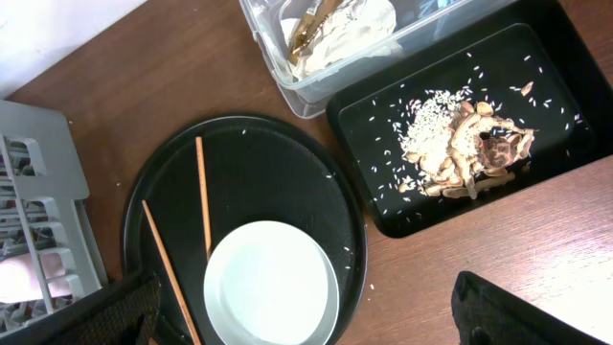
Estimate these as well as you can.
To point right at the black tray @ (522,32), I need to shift 258 millimetres right and 70 millimetres up.
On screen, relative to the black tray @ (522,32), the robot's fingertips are lower.
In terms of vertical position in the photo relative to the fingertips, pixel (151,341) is further down.
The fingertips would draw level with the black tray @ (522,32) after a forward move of 333 millimetres.
